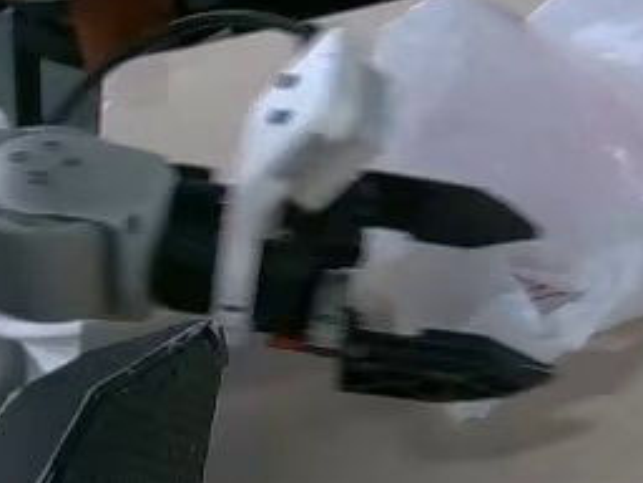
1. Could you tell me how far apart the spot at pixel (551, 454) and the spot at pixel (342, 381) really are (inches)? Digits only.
3.1
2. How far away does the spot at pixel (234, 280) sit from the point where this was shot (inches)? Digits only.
12.9
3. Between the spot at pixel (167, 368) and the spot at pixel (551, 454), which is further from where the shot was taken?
spot at pixel (551, 454)
